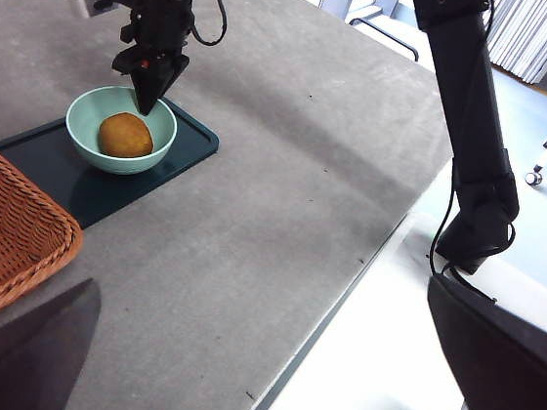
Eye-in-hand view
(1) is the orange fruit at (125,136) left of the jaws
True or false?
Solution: True.
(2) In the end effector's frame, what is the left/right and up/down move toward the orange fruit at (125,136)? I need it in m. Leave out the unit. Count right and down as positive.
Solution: (-0.167, 0.062)
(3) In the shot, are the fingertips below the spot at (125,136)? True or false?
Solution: True.
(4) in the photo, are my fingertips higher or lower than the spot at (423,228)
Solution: Lower.
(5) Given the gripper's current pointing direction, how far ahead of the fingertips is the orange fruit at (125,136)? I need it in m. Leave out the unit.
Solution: 0.405
